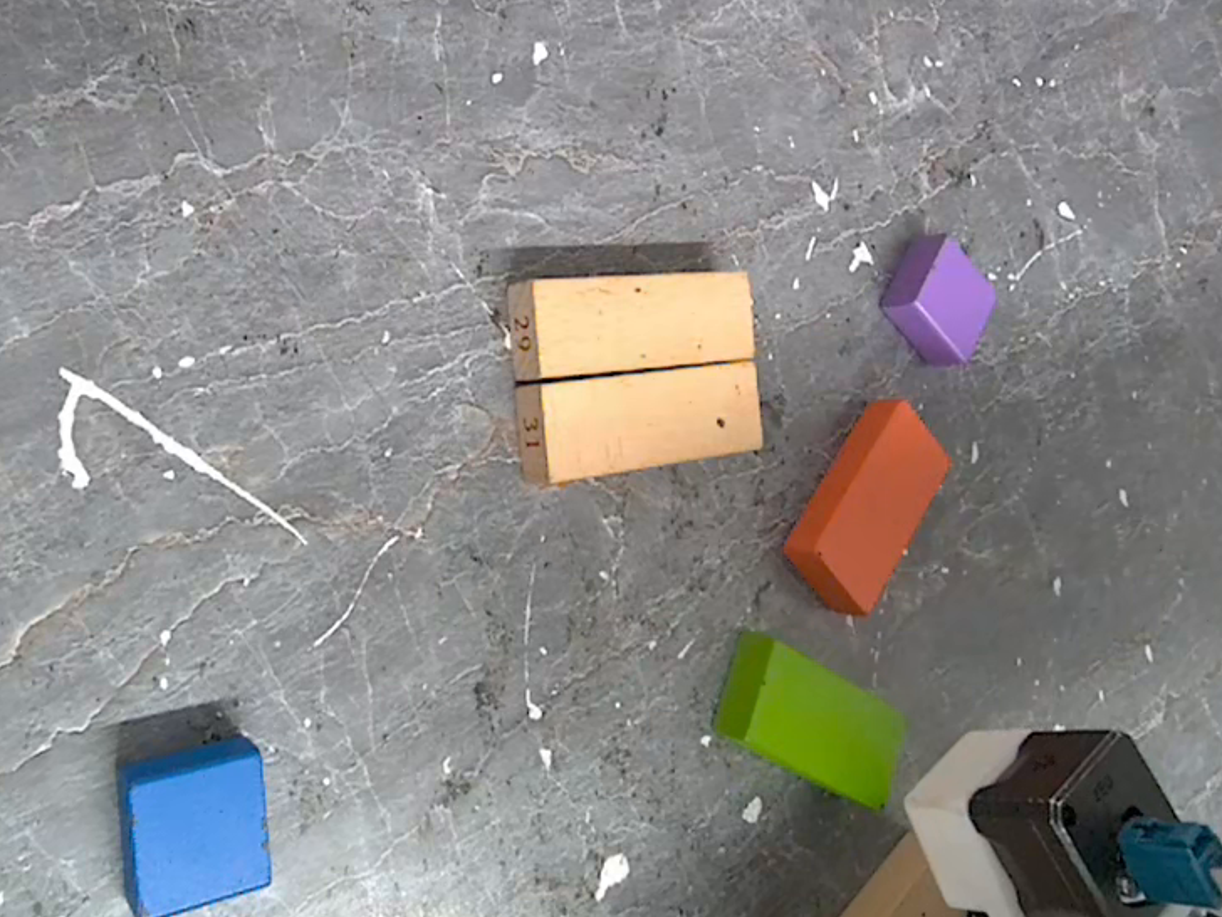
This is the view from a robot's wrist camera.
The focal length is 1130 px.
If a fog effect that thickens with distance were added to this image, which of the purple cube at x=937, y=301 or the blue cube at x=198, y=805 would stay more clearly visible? the blue cube
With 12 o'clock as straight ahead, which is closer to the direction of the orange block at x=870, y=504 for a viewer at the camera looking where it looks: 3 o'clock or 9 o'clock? 3 o'clock
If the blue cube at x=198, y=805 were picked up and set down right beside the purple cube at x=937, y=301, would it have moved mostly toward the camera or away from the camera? away from the camera
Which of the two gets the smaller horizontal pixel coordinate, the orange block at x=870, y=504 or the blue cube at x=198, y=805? the blue cube
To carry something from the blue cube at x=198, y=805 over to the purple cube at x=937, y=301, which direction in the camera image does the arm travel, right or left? right
